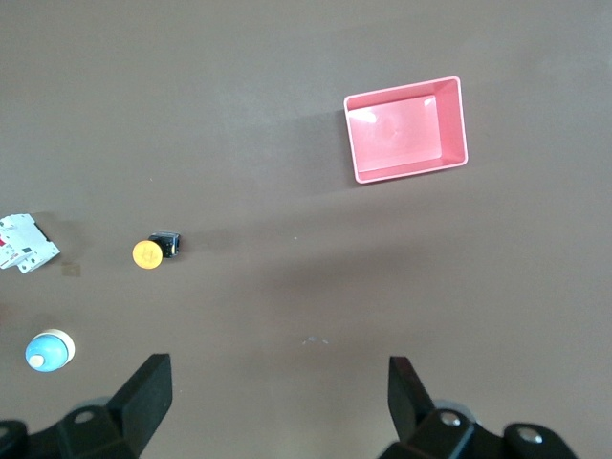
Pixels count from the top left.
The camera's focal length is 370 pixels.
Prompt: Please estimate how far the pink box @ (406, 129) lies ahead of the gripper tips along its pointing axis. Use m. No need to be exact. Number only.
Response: 0.38

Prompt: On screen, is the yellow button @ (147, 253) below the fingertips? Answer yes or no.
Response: No

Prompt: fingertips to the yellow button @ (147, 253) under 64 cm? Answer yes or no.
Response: Yes

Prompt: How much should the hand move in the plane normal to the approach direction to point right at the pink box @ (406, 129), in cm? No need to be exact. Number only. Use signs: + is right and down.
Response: [15, -16]

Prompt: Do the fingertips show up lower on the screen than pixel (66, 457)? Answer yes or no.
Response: No

